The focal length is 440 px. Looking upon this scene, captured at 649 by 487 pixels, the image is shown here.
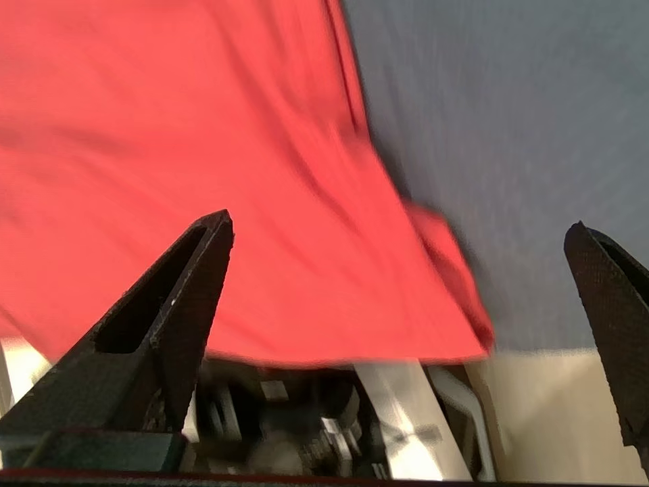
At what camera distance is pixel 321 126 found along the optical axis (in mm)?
186

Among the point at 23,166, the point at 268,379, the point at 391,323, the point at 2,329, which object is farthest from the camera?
the point at 268,379

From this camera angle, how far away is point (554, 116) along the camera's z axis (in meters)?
0.17

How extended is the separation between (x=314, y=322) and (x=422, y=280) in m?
0.08

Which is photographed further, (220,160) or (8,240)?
(8,240)

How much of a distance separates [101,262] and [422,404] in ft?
1.42

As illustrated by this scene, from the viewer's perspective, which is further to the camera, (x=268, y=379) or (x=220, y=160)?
(x=268, y=379)

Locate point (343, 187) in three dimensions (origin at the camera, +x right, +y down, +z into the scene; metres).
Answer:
(0.009, -0.025, 0.201)

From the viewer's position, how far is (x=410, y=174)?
19.5 cm

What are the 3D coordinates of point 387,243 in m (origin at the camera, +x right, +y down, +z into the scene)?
(0.029, 0.000, 0.203)

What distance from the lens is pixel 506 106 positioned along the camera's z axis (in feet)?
0.57

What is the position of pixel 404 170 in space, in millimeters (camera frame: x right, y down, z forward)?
(36, -33, 195)

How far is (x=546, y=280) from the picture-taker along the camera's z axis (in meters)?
0.19

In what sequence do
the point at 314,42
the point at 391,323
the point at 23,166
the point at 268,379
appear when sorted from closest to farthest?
1. the point at 314,42
2. the point at 391,323
3. the point at 23,166
4. the point at 268,379

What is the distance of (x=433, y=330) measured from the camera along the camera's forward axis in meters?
0.21

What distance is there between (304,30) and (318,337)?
0.16 metres

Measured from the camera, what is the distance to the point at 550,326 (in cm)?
20.1

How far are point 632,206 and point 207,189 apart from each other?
19.5cm

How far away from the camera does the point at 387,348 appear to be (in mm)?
238

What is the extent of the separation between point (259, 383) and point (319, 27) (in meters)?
0.61

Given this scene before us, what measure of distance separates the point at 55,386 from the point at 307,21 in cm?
15.4

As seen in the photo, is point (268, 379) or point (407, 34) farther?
point (268, 379)

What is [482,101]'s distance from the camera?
17.7cm
